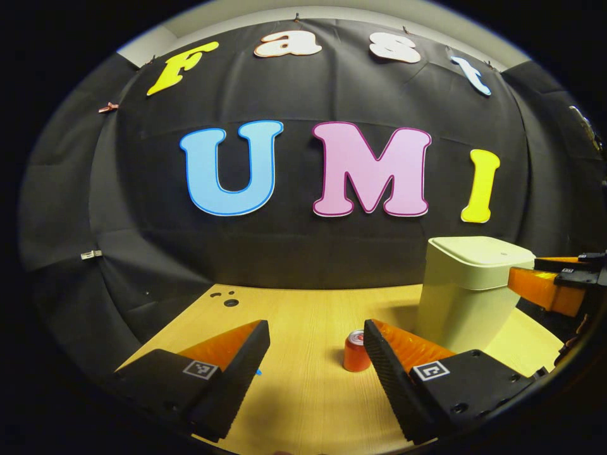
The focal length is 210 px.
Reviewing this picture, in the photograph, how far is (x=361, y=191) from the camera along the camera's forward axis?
0.549m

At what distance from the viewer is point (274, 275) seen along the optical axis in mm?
660

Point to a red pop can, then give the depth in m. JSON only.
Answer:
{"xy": [355, 354], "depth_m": 0.300}

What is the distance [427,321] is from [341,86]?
2.508 feet

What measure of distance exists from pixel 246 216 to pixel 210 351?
1.739 feet

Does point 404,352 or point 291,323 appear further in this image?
point 291,323

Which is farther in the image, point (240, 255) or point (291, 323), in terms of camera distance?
point (240, 255)

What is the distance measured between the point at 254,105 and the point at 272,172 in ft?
0.849

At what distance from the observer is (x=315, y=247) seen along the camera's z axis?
61.6cm

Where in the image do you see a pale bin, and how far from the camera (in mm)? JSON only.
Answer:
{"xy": [464, 303], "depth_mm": 230}

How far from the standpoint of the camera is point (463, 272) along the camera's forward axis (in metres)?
0.236

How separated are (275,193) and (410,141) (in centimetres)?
43.9

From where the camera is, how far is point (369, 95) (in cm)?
46.8

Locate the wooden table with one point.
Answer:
[306, 392]

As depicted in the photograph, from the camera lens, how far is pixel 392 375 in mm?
69

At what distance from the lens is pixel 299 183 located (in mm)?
561

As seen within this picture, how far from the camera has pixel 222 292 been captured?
69.3 cm

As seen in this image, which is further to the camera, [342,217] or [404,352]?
[342,217]

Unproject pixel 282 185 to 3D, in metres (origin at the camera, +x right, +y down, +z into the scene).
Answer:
(-0.060, -0.136, 0.565)

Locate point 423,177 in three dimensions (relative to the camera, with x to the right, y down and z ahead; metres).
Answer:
(0.358, -0.176, 0.514)
